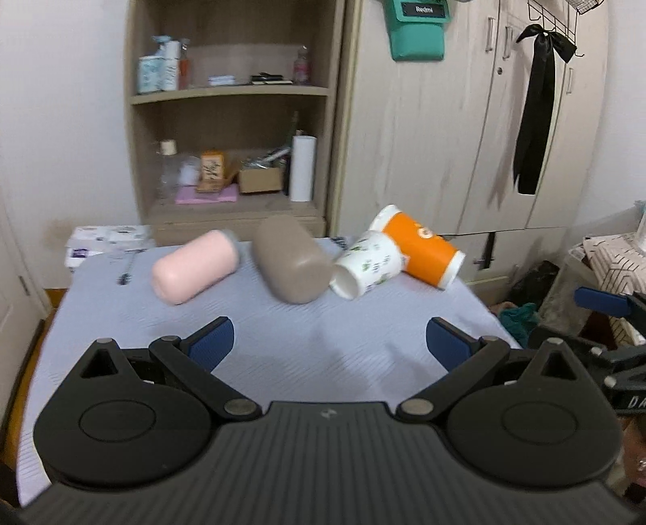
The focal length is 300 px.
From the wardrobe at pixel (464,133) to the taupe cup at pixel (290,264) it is 62.1 centimeters.
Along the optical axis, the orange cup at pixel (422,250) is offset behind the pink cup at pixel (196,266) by 7.1 centimeters.
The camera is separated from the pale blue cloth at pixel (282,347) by 30.6 centimeters.
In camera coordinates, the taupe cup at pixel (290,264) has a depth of 33.0 centimeters.
